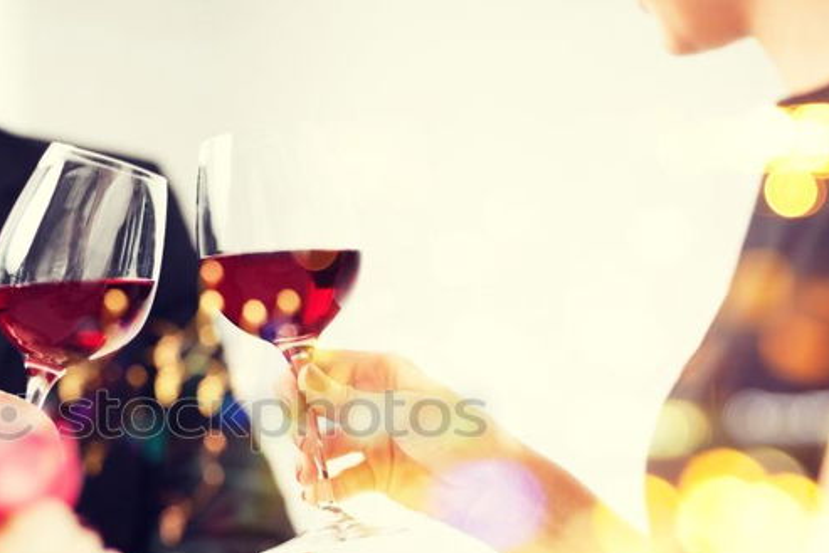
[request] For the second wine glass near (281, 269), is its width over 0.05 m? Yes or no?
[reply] yes
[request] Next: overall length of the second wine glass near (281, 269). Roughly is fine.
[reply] roughly 0.23 m
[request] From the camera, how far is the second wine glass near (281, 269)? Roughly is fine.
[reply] roughly 0.96 m
